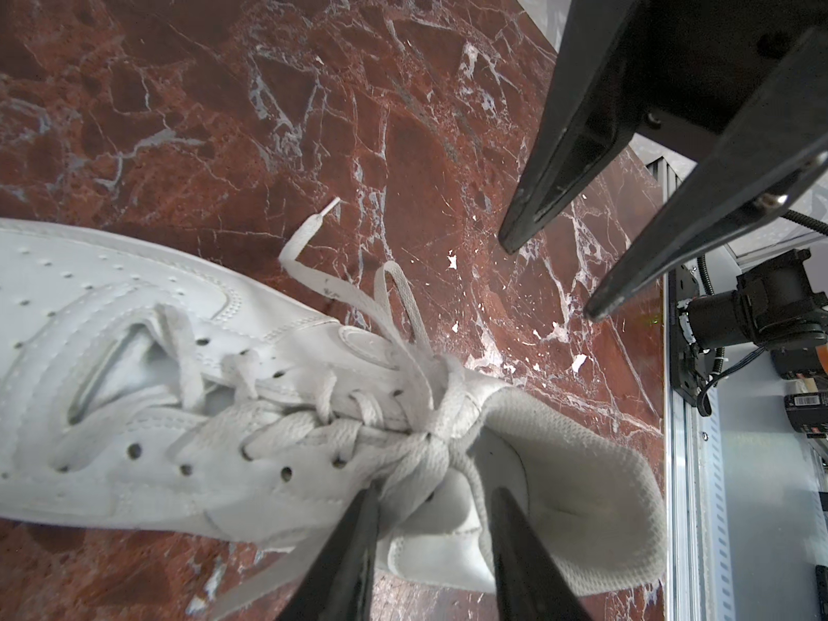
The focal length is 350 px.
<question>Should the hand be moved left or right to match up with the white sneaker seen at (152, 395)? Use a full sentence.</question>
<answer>With respect to the fingers, the white sneaker seen at (152, 395) is located on the left.</answer>
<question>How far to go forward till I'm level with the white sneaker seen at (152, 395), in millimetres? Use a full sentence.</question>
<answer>Looking down the gripper's axis, the fingertips are behind the white sneaker seen at (152, 395) by 15 mm.</answer>
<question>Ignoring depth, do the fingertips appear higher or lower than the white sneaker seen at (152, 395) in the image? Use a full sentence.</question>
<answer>The fingertips are lower in the image.</answer>
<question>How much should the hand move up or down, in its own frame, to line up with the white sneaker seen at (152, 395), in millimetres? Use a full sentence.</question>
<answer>In the wrist camera image, the vertical offset of the white sneaker seen at (152, 395) from the gripper's pointing line is 25 mm up.</answer>
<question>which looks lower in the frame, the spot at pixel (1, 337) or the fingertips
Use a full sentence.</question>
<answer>In the frame, the fingertips appear lower than the spot at pixel (1, 337).</answer>
